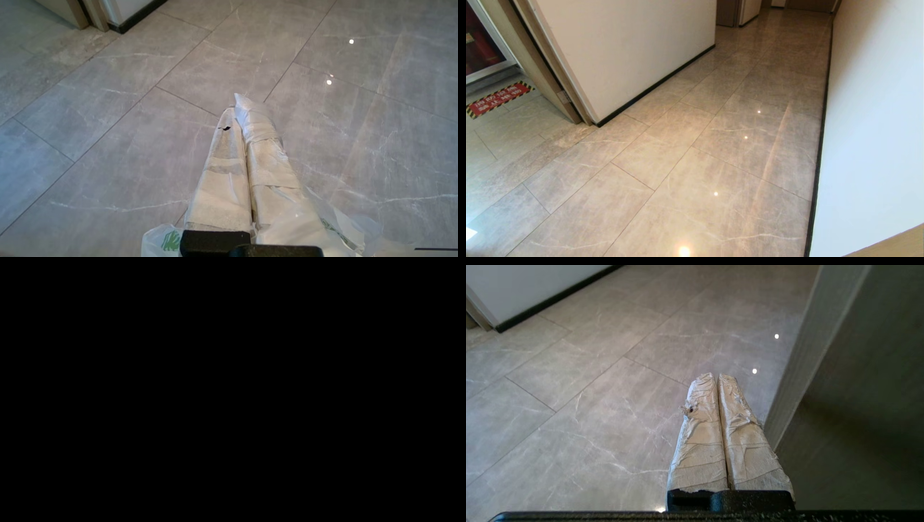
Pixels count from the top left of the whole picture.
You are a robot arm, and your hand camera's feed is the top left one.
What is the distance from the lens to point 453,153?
0.89 meters

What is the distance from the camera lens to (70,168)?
85.8cm

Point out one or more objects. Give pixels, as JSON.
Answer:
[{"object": "trash bag", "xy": [324, 226]}]

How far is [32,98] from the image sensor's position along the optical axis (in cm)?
103.9

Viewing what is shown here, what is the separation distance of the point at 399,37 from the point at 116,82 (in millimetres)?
1238

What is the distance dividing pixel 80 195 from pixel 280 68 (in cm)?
86.2

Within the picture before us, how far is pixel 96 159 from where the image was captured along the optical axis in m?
0.88

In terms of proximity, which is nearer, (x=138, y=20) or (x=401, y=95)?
(x=401, y=95)

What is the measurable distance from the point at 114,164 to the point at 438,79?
1240mm

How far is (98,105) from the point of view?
1.01 meters

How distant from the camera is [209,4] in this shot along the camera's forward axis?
1.41 m

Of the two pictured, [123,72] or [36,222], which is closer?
[36,222]

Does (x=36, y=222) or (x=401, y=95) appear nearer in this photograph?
(x=36, y=222)

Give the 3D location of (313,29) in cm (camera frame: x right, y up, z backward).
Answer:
(39.0, 45.7, -127.3)

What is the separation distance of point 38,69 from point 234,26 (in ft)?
2.96

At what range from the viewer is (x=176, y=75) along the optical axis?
1.10 m

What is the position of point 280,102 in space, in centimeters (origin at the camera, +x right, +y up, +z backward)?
(18.7, 9.7, -101.7)

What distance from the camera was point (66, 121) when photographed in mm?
973
